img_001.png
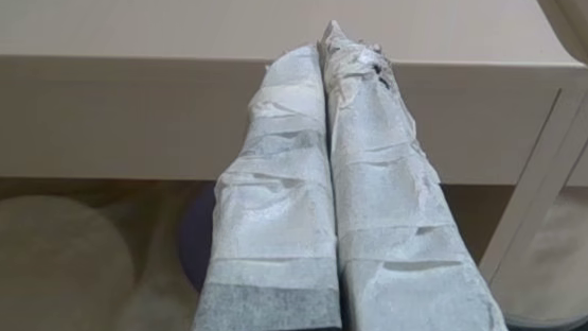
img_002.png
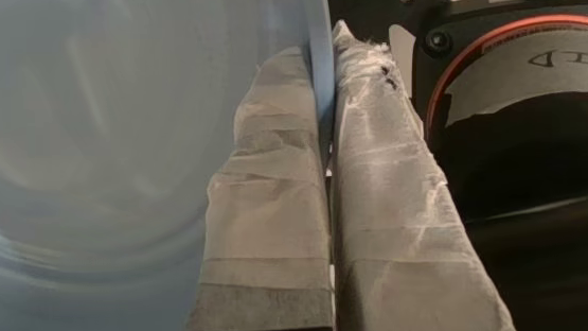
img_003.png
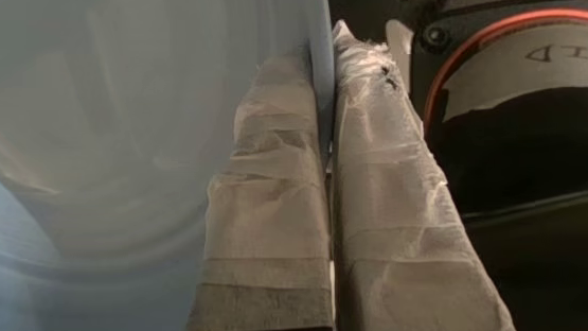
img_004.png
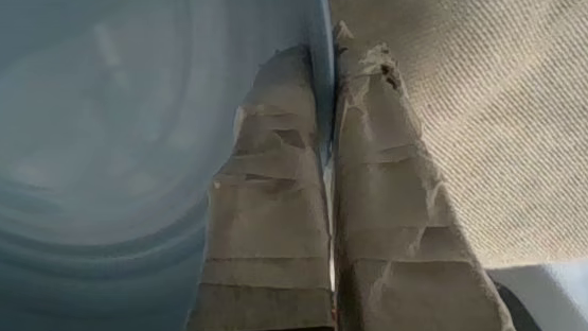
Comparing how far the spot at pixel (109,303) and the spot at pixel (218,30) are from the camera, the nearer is the spot at pixel (218,30).
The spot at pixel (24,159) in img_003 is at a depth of 7.8 inches.
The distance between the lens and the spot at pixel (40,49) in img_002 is 7.2 inches.
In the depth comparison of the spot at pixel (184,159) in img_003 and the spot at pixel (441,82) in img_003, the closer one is the spot at pixel (184,159) in img_003.
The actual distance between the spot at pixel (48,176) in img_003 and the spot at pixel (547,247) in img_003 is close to 5.4 inches.
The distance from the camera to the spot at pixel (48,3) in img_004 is 7.1 inches.
